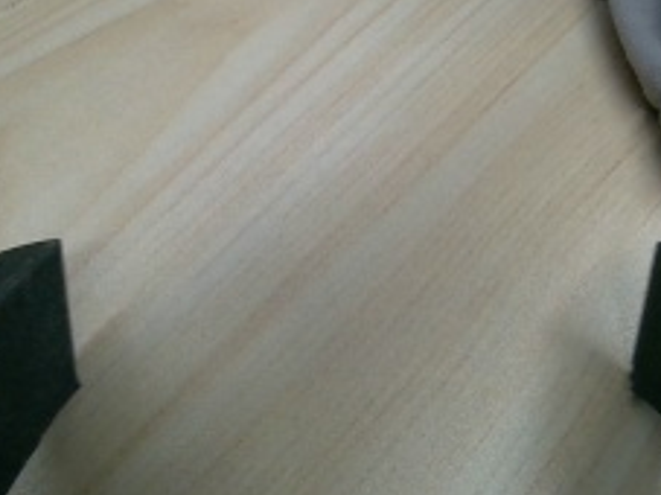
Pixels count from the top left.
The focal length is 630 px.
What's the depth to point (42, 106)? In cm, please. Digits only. 12.1
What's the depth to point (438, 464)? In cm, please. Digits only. 9.5
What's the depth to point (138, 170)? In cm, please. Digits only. 11.5
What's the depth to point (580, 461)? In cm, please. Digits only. 9.7
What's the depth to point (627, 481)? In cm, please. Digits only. 9.6
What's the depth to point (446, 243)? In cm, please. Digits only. 11.2
